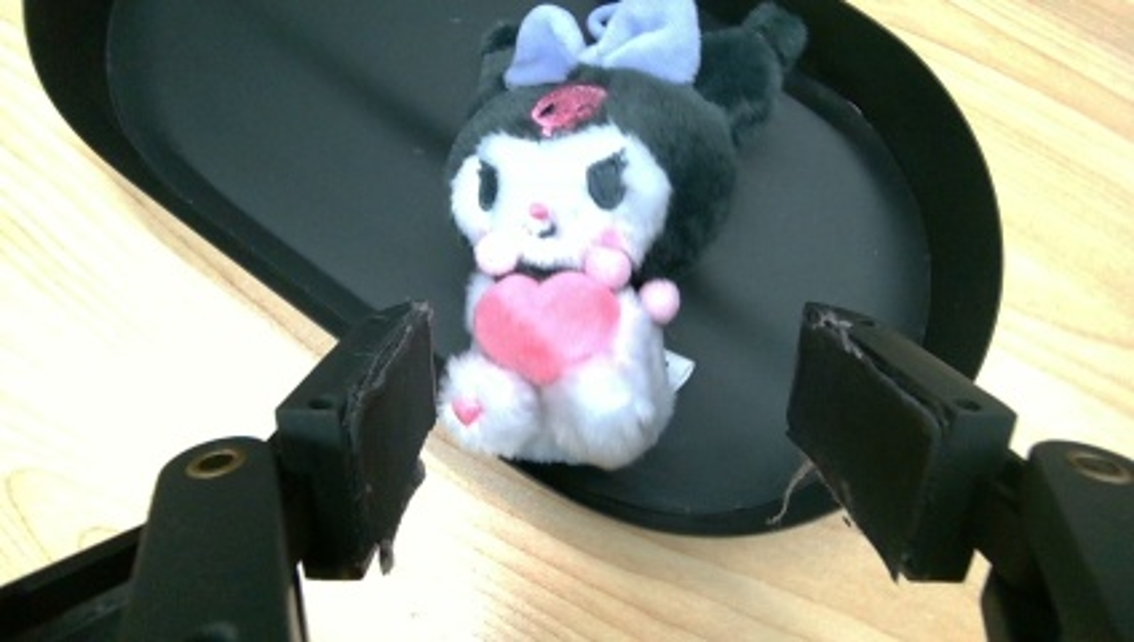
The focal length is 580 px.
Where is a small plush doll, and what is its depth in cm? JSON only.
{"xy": [603, 132], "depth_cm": 13.0}
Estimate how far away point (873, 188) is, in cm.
17.9
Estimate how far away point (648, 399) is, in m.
0.123
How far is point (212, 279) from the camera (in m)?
0.184
